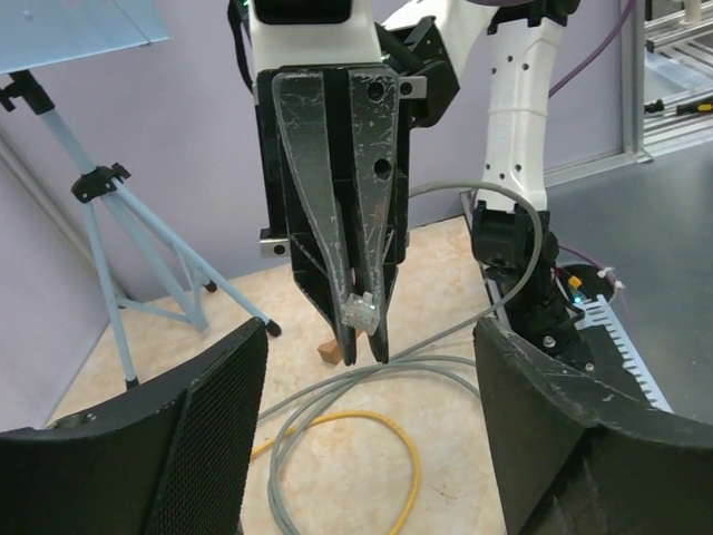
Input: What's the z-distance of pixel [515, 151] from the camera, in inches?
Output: Depth: 19.4 in.
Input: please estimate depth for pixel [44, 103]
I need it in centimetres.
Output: Close to 56.6 cm.
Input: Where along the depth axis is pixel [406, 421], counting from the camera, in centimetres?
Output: I'd say 54.1 cm.
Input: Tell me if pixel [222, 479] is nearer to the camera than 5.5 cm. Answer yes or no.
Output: No.
